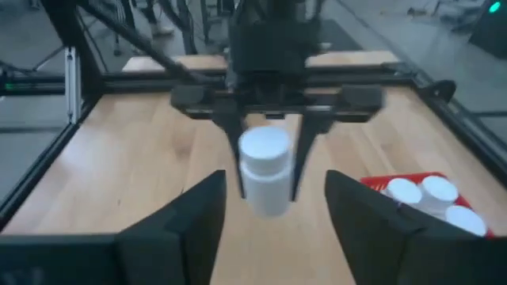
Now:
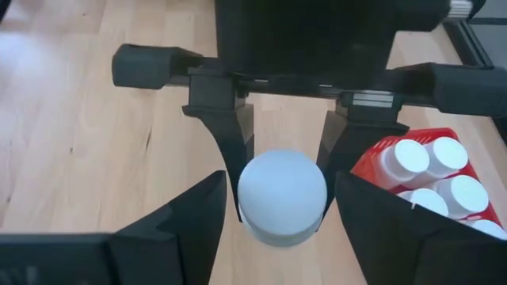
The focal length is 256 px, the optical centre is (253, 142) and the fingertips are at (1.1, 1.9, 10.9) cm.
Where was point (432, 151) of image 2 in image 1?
[424, 187]
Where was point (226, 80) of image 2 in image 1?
[234, 102]
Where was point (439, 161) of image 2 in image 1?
[431, 195]
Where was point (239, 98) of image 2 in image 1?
[242, 116]
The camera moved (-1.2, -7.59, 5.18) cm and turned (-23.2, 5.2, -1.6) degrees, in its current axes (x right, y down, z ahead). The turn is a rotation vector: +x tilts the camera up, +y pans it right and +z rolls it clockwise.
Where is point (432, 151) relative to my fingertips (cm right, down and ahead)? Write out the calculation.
In image 1: (424, 187)
Lens distortion: small
Without the rotation = (424, 187) rotated by (23.2, -5.2, 1.6) degrees = (394, 86)
Parallax in y = 86 - 151 = -65 px
Pixels from centre = 86 - 142 = -56 px
Depth = (focal length × move down - pixels from centre × move ahead) / parallax = (256 × (-7.59) - (-56) × 5.18) / (-65) = (-1943.04 - (-290.08)) / (-65) = -1652.96 / (-65) = 25.4 cm
Right of the camera ≈ 18.0 cm
Down from the camera ≈ 0.9 cm
From the fingertips = (right, down, depth) - fingertips = (18.0, 0.9, 25.4) - (1.1, 1.9, 10.9) = (16.9, -1.0, 14.5) cm
Would closing now pinch that exact spot? no
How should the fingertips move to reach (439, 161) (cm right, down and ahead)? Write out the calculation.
In image 1: (431, 195)
Lens distortion: small
Without the rotation = (431, 195) rotated by (23.2, -5.2, 1.6) degrees = (398, 94)
Parallax in y = 94 - 161 = -67 px
Pixels from centre = 94 - 142 = -48 px
Depth = (focal length × move down - pixels from centre × move ahead) / parallax = (256 × (-7.59) - (-48) × 5.18) / (-67) = (-1943.04 - (-248.64)) / (-67) = -1694.4 / (-67) = 25.3 cm
Right of the camera ≈ 18.6 cm
Down from the camera ≈ 1.9 cm
From the fingertips = (right, down, depth) - fingertips = (18.6, 1.9, 25.3) - (1.1, 1.9, 10.9) = (17.5, 0.0, 14.4) cm
Would closing now pinch that exact spot? no
